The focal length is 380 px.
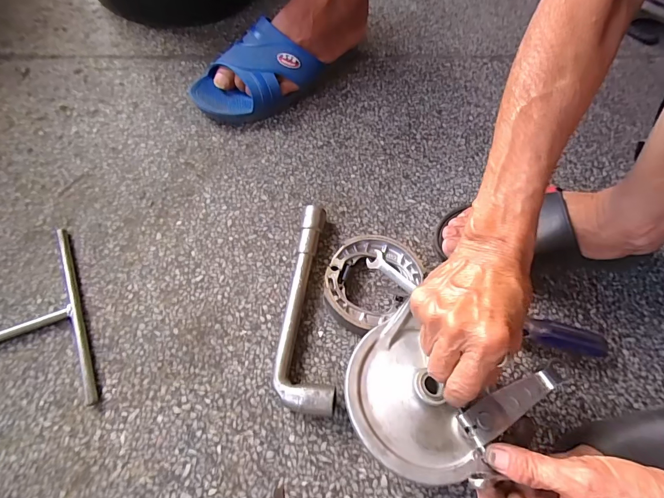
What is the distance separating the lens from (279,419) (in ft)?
1.12

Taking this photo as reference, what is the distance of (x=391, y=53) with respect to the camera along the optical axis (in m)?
0.60

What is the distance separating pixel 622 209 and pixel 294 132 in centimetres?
36.8

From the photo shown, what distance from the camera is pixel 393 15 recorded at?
2.125 ft

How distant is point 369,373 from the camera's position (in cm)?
32.2

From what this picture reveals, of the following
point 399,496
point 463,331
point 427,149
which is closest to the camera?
point 463,331

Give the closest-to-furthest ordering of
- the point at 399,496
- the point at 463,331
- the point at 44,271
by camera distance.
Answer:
the point at 463,331, the point at 399,496, the point at 44,271

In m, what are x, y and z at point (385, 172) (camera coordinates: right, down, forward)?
(0.069, -0.098, 0.480)

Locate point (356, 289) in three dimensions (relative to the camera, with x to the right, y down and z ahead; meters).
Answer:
(0.026, 0.043, 0.404)

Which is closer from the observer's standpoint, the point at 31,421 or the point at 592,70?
the point at 592,70

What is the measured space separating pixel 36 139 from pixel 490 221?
532 mm

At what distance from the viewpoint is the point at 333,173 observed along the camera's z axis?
0.47 meters

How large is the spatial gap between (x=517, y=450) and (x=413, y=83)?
0.49 m

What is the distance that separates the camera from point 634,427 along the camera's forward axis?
313mm

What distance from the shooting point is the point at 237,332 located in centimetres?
37.3

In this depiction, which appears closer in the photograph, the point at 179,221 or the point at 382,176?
the point at 179,221

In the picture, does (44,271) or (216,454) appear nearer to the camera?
(216,454)

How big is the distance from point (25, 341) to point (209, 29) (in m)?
0.50

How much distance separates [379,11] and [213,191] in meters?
0.45

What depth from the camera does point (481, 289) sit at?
26.2cm

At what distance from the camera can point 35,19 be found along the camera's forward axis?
57.3 centimetres

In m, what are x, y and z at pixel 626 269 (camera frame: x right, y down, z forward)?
(0.345, 0.024, 0.443)

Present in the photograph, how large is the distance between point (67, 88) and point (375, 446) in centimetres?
58.0
